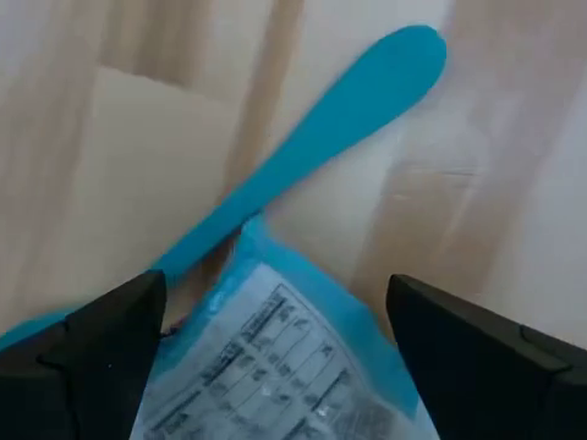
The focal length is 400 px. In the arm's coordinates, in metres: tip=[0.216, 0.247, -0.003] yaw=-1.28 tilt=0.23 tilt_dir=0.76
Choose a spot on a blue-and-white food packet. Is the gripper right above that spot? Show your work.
Blue-and-white food packet: at (280, 367)
Spot straight below the gripper: (279, 288)
Error right in the image ≈ 0.001 m
Error up in the image ≈ -0.010 m
Image right, in the arm's axes = (cos(yaw), sin(yaw)) = (cos(-1.28), sin(-1.28)) = (0.287, -0.958)
Image up, in the arm's axes = (-sin(yaw), cos(yaw)) = (0.958, 0.287)
Move = error right × image right + error up × image up = 0.001 × (0.287, -0.958) + (-0.010) × (0.958, 0.287) = (-0.009, -0.004) m
Goal = tip + move = (0.216, 0.247) + (-0.009, -0.004) = (0.207, 0.243) m
Distance to move = √((-0.009)² + (-0.004)²) = 0.010 m
Lined up (within 0.02 m)? 0.010 < 0.02, so yes
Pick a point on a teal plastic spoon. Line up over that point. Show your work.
Teal plastic spoon: at (389, 78)
Spot straight below the gripper: (279, 288)
Error right in the image ≈ 0.028 m
Error up in the image ≈ 0.056 m
Image right, in the arm's axes = (cos(yaw), sin(yaw)) = (cos(-1.28), sin(-1.28)) = (0.287, -0.958)
Image up, in the arm's axes = (-sin(yaw), cos(yaw)) = (0.958, 0.287)
Move = error right × image right + error up × image up = 0.028 × (0.287, -0.958) + 0.056 × (0.958, 0.287) = (0.062, -0.011) m
Goal = tip + move = (0.216, 0.247) + (0.062, -0.011) = (0.278, 0.236) m
Distance to move = √(0.062² + (-0.011)²) = 0.063 m
Lined up before moving (within 0.02 m)? 0.063 ≥ 0.02, so no
